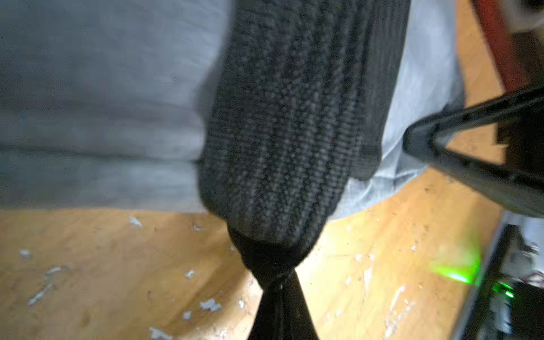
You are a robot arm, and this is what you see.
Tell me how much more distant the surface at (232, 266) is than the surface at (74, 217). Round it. The surface at (232, 266) is farther by 1 inch.
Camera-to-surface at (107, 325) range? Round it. 3 inches.
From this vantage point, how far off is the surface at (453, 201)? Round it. Its depth is about 8 inches.
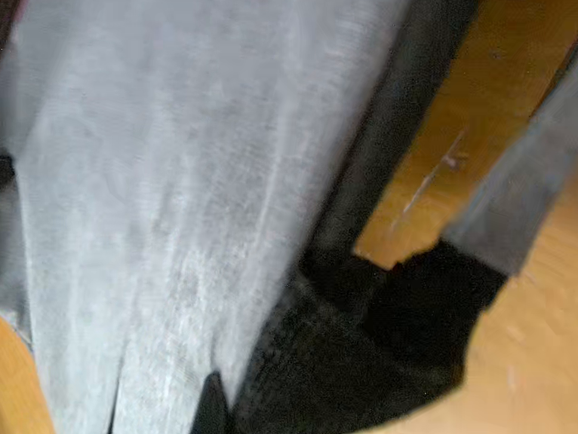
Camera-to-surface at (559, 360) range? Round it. 7 inches.
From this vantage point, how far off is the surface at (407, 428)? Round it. Its depth is about 8 inches.
